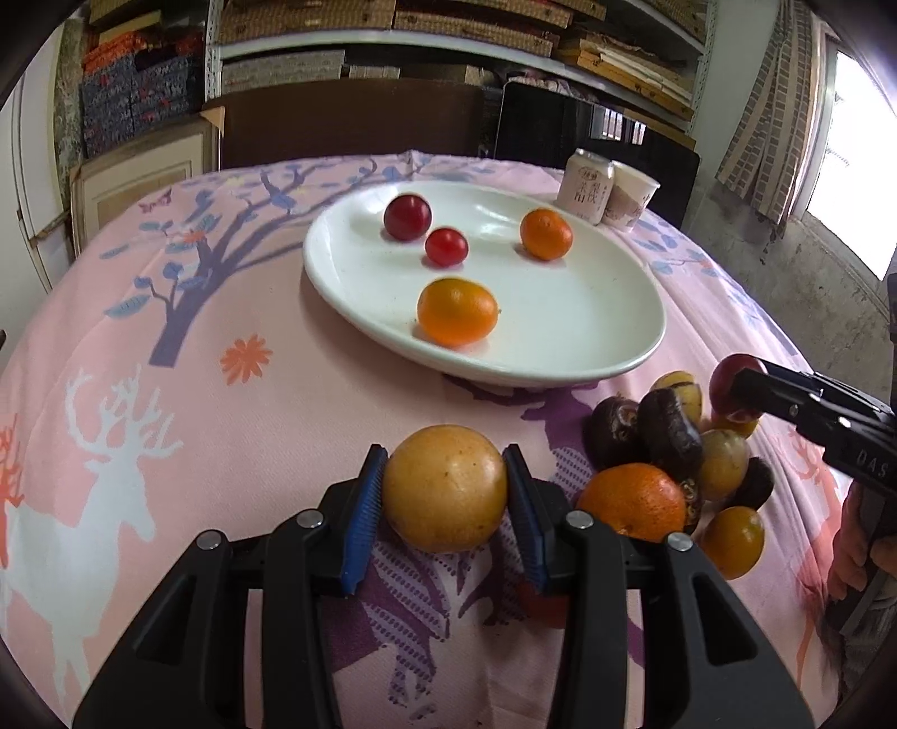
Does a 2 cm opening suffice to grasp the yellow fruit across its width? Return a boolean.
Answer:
False
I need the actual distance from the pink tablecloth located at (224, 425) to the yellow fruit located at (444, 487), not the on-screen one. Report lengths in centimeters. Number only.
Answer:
11.3
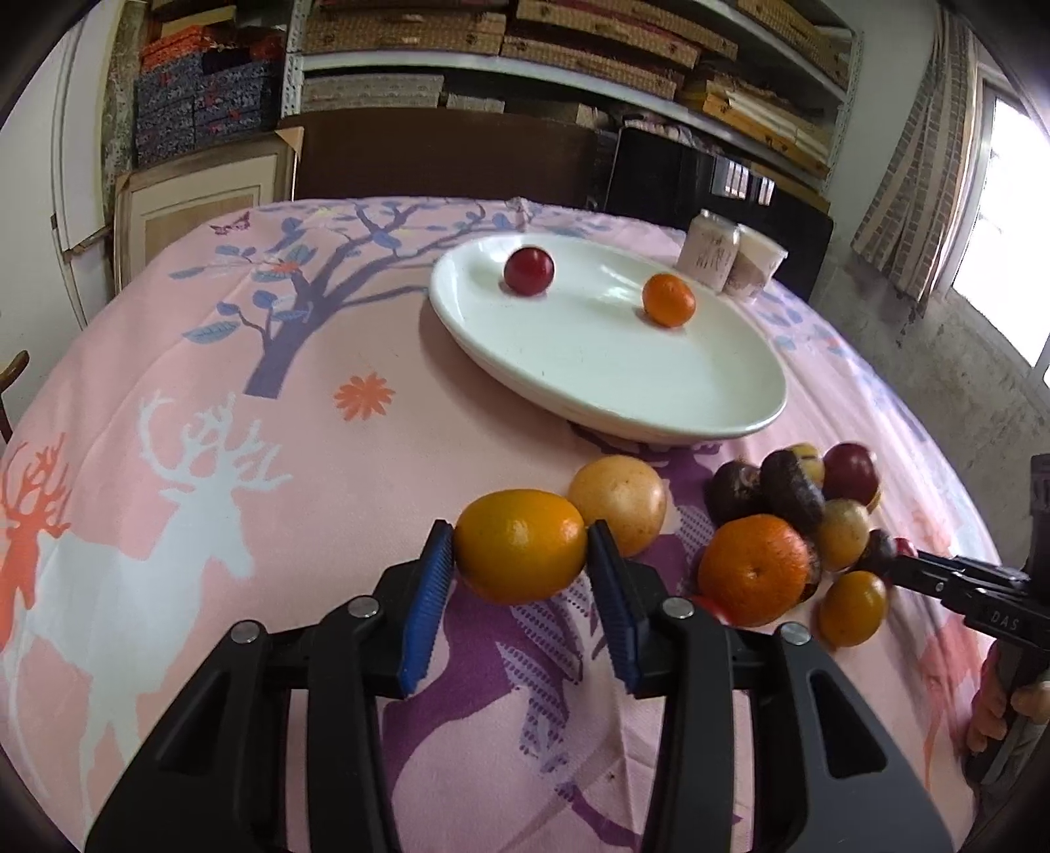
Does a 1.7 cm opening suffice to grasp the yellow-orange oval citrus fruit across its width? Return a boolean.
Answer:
False
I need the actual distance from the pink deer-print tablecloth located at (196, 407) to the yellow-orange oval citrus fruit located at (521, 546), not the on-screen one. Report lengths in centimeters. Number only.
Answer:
19.0
